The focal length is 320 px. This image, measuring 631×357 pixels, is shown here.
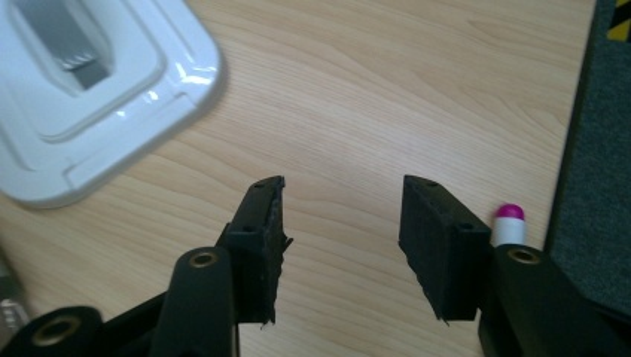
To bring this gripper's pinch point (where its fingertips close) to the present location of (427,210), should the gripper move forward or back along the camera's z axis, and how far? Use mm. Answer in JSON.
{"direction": "back", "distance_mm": 26}

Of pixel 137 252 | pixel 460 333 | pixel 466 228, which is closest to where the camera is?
pixel 466 228

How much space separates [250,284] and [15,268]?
21.3cm

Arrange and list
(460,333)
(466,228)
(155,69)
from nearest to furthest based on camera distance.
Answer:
(466,228) → (460,333) → (155,69)

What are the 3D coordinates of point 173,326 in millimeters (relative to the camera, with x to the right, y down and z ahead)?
(-23, 24, 53)

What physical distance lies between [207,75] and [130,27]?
76 millimetres

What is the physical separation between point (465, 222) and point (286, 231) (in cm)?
13.6

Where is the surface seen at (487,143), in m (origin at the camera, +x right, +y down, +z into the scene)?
(0.112, -0.023, 0.209)

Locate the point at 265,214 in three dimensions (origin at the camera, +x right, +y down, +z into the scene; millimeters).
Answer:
(-13, 9, 83)

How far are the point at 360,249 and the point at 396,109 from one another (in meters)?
0.10

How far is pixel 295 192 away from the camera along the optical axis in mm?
205

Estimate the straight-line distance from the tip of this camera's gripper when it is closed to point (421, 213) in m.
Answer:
0.03

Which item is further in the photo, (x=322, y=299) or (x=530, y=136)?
(x=530, y=136)

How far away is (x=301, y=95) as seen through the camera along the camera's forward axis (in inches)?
8.83

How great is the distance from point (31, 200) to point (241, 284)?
0.20m

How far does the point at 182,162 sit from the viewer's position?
0.21 m

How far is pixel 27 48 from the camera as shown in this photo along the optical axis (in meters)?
0.23

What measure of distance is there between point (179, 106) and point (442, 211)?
19.1 centimetres

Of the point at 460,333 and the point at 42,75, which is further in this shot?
the point at 42,75

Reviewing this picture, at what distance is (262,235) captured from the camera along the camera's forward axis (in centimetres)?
7.4

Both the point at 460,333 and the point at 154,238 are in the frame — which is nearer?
the point at 460,333

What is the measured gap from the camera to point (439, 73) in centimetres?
22.5

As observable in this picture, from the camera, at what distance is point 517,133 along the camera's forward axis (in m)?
0.21

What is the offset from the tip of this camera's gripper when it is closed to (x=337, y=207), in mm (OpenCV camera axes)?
(5, 12, 89)

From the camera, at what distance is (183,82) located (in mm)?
221

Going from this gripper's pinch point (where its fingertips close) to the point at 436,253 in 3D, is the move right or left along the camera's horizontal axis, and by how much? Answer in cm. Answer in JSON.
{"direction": "right", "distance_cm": 2.1}

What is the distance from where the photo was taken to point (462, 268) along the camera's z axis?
0.07m
